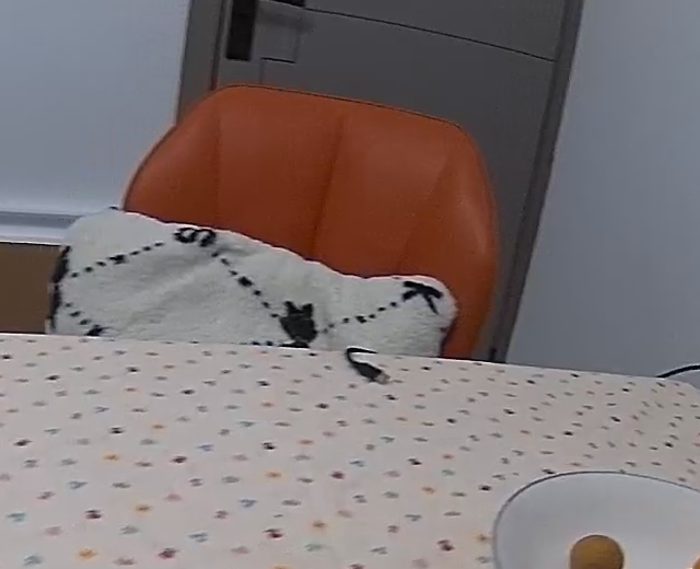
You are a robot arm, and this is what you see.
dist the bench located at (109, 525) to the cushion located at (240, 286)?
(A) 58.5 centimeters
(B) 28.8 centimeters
(A) 58.5 centimeters
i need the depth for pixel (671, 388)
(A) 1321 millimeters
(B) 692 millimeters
(B) 692 millimeters
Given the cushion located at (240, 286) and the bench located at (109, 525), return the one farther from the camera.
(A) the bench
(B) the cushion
(B) the cushion
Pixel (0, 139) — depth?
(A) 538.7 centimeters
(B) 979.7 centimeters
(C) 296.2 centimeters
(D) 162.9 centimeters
(D) 162.9 centimeters
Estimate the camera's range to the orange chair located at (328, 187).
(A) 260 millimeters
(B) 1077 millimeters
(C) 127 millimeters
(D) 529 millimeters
(B) 1077 millimeters
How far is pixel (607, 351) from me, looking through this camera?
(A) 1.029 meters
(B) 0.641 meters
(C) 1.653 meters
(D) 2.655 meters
(C) 1.653 meters
